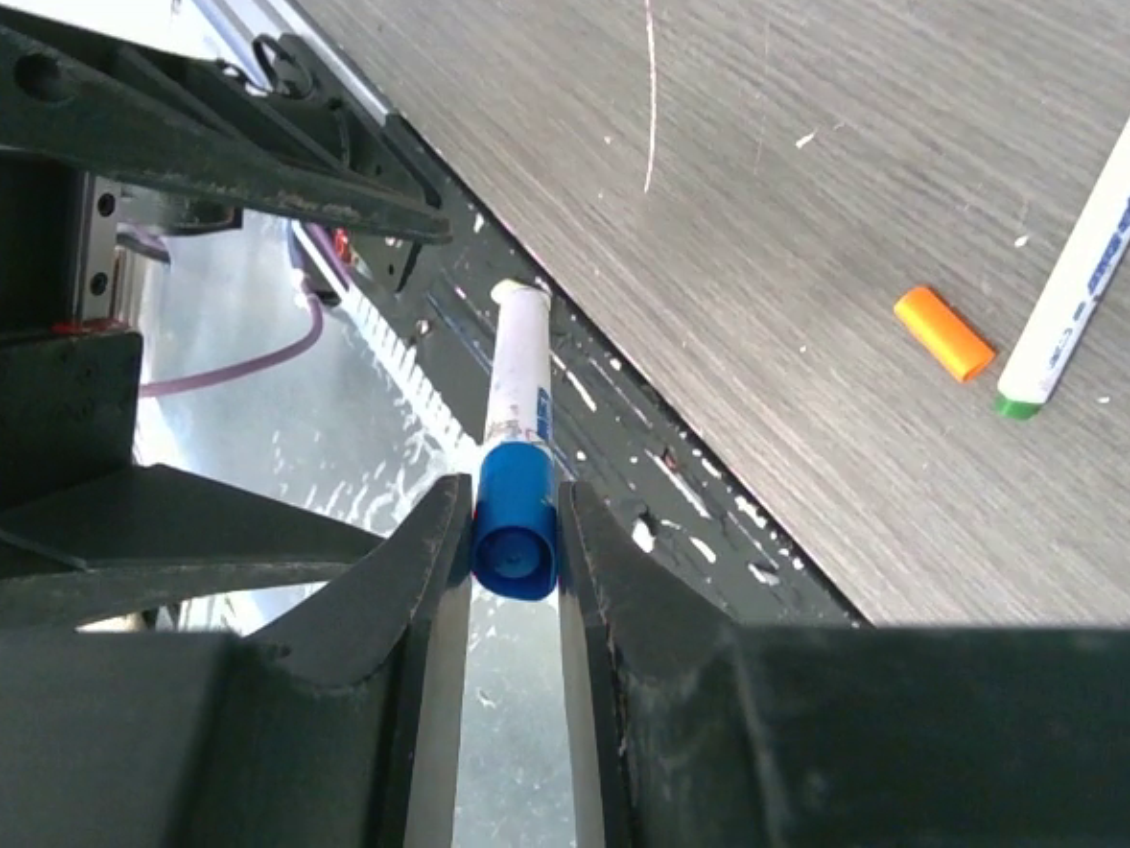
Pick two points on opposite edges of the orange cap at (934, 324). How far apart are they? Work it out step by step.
True size ≈ 3.1 cm
Edge pixels: (905, 295), (981, 371)
Size in pixels = √((981 − 905)² + (371 − 295)²) = 107 px
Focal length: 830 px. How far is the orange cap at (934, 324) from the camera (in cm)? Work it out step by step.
Depth = focal length × true size / size in pixels = 830 × 3.1 / 107 = 24.0 cm
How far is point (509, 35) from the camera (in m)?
0.39
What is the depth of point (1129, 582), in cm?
22.6
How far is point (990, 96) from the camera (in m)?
0.24
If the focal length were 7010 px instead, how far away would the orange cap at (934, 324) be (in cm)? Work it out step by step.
Depth = focal length × true size / size in pixels = 7010 × 3.1 / 107 = 203.1 cm
